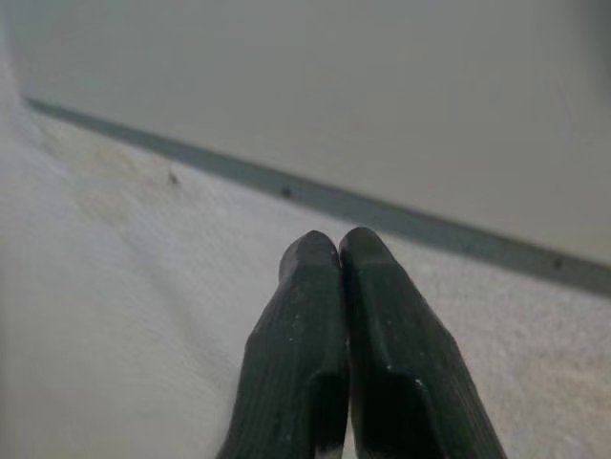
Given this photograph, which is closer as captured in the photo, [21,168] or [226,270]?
[226,270]

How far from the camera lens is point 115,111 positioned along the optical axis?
168 millimetres

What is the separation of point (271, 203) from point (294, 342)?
0.311ft

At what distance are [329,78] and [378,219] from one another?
0.048m

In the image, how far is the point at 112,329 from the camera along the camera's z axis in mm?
253

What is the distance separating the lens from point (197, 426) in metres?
0.251

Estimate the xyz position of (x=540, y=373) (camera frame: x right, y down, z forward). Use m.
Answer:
(0.076, 0.048, 0.125)

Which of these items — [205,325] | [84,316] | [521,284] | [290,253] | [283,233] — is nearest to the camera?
[290,253]

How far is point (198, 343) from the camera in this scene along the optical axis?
212 mm

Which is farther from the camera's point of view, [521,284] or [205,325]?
[205,325]

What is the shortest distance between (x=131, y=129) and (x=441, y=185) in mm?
132

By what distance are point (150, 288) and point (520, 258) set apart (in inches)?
7.12

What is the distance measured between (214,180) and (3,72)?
13.3cm

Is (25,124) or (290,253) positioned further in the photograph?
(25,124)

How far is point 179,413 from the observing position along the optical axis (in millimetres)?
256

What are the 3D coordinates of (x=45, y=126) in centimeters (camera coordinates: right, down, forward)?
(-13.3, -5.1, 19.6)

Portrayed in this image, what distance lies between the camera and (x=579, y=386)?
0.121 m

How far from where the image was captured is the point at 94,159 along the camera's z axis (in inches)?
7.47

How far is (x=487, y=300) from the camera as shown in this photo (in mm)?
124

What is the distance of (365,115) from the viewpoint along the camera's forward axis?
11.5 centimetres

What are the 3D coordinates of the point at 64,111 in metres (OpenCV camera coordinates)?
(-0.116, -0.055, 0.184)

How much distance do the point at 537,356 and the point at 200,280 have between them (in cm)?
14.3

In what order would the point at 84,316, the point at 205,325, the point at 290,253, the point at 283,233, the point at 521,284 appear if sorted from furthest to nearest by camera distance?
the point at 84,316 > the point at 205,325 > the point at 283,233 > the point at 521,284 > the point at 290,253
